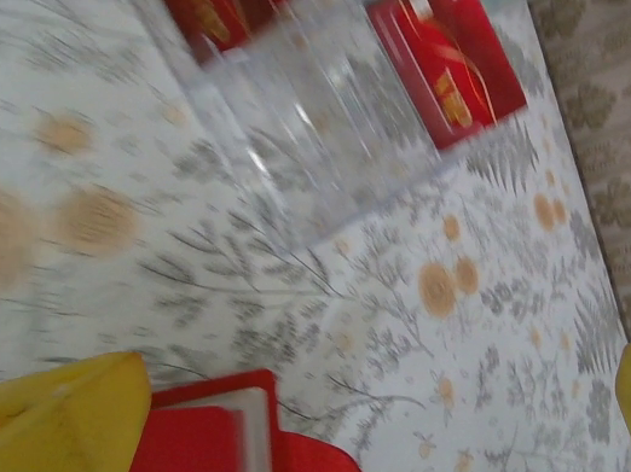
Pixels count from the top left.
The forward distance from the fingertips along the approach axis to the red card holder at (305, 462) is 7 centimeters.
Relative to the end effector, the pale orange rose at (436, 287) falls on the right.
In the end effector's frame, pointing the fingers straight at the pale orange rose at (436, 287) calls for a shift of 4 centimeters right and 13 centimeters down.
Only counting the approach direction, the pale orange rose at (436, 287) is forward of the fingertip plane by 20 centimeters.
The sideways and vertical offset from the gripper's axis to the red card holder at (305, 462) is 3 centimeters left and 12 centimeters down.
